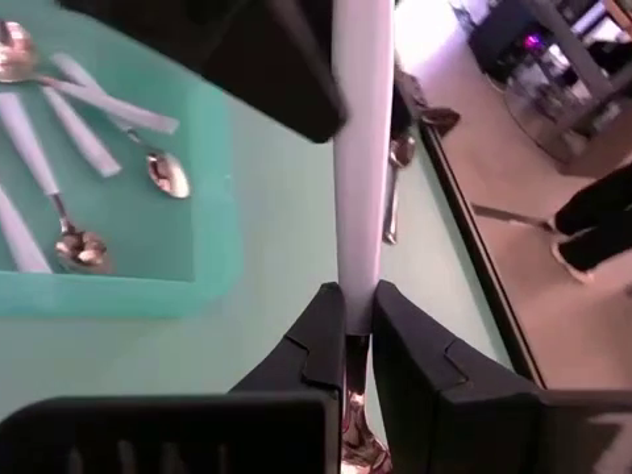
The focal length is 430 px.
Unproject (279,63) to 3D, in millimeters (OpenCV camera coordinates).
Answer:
(-8, -38, 95)

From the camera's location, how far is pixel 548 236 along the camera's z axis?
8.153 feet

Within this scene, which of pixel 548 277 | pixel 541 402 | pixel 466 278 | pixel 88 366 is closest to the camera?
pixel 541 402

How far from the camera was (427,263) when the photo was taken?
0.45m

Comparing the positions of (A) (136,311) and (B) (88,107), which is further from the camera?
(B) (88,107)

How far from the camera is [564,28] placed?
2.99m

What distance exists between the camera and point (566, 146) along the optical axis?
3191 millimetres

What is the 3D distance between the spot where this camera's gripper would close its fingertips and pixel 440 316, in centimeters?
33.1

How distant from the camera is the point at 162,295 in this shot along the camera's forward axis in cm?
25.5

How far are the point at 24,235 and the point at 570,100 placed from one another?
3.88 meters

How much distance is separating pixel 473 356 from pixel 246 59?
0.08m

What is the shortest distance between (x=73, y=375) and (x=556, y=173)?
11.162 feet

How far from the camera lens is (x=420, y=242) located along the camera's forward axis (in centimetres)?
46.0

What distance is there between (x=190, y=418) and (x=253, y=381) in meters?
0.03

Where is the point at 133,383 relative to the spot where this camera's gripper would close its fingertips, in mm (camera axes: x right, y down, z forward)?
(-123, 70, 150)

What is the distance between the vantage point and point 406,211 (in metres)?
0.47

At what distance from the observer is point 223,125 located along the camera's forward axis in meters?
0.41

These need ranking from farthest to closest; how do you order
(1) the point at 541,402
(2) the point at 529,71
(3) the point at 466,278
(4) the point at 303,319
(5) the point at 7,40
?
(2) the point at 529,71, (3) the point at 466,278, (5) the point at 7,40, (4) the point at 303,319, (1) the point at 541,402

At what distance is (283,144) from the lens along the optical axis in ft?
1.42

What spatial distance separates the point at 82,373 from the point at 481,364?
0.821 feet

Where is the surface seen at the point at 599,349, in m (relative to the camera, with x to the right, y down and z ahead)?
(1.439, 0.571, 2.124)

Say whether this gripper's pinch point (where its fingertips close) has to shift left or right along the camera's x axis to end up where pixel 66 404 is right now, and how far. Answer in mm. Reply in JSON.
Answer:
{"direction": "left", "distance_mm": 33}

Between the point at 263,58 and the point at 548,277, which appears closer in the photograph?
the point at 263,58

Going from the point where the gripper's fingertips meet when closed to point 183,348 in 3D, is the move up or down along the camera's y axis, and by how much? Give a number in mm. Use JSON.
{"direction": "down", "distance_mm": 55}

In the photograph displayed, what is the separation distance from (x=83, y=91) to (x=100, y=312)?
0.588ft

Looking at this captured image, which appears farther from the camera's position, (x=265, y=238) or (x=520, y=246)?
(x=520, y=246)

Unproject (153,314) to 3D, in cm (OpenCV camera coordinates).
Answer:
(-10.5, 5.0, 28.0)
